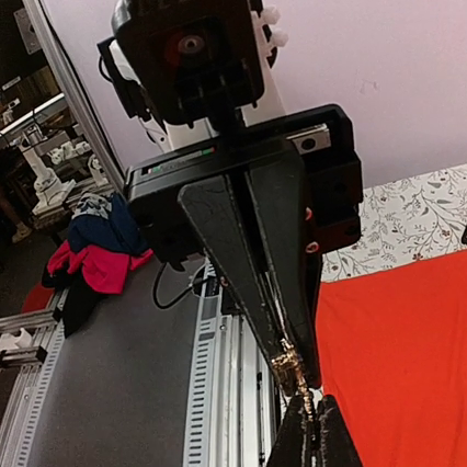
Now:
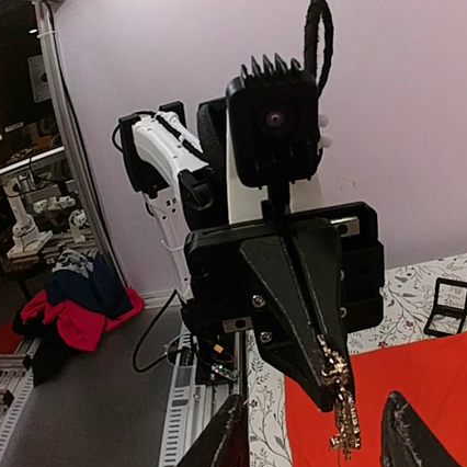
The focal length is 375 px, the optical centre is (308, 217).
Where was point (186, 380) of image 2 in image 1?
[213, 312]
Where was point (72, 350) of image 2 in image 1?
[99, 295]
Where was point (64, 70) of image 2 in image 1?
[49, 15]
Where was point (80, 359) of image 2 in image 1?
[108, 302]
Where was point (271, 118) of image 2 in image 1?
moved
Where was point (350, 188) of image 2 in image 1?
[370, 89]
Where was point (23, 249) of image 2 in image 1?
[47, 203]
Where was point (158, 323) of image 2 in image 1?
hidden
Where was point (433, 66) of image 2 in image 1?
out of view
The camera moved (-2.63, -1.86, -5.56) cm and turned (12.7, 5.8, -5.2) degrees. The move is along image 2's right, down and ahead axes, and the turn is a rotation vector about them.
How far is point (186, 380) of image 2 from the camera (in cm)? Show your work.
In image 1: (213, 312)
Lens distortion: too large to triangulate
Estimated depth: about 60.6 cm
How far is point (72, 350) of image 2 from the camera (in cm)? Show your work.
In image 1: (99, 295)
Lens distortion: too large to triangulate
Estimated depth: about 67.4 cm
